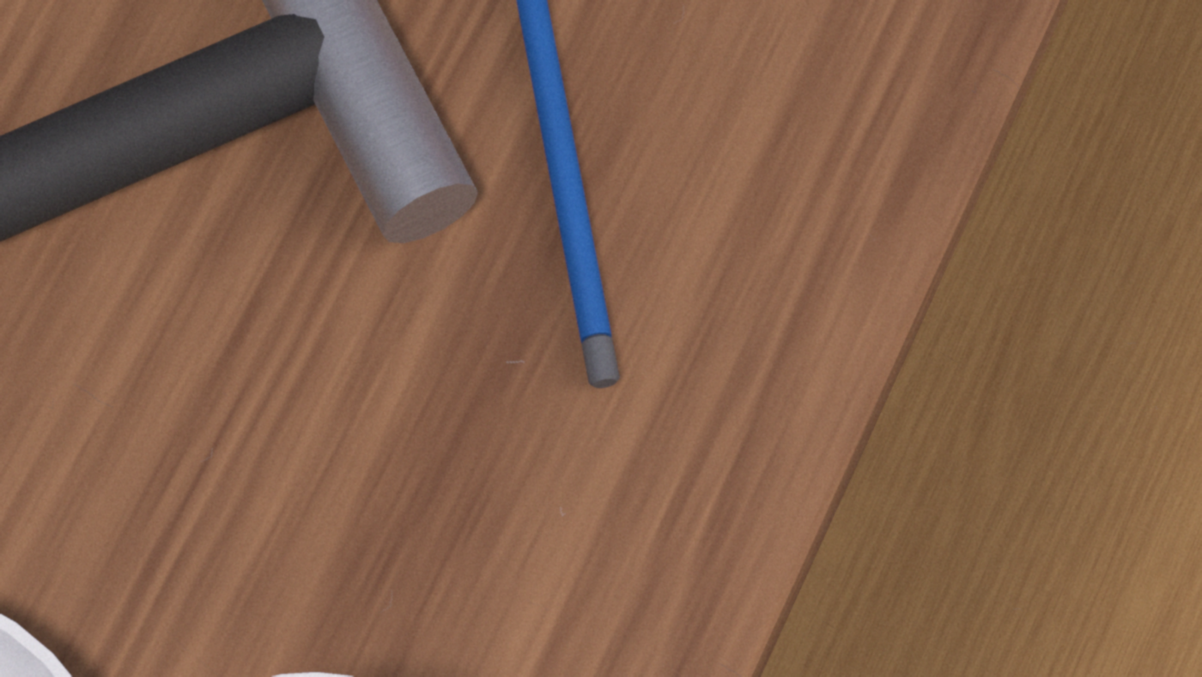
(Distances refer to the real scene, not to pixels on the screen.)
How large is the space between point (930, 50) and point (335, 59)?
0.16m

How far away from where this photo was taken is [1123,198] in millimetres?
1997

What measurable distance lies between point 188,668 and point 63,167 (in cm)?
13.2

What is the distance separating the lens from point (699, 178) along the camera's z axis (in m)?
1.00

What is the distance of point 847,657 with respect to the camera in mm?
1902

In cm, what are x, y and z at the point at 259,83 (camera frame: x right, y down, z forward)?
(-8.8, -6.5, 98.9)

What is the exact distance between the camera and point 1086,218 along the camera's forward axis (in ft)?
6.54

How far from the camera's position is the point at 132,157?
0.98 meters

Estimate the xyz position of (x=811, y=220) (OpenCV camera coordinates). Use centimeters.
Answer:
(5.5, -3.1, 100.1)

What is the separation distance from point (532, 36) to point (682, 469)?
125mm

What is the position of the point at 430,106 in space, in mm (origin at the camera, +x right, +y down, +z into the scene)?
(-44, -60, 991)

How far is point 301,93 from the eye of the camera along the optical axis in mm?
994

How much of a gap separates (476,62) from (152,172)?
0.301 feet

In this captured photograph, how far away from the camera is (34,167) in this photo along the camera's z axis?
97.8cm

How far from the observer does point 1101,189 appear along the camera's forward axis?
6.558 feet

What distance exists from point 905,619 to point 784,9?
920 mm

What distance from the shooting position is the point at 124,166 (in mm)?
985

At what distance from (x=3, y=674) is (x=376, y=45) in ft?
0.62
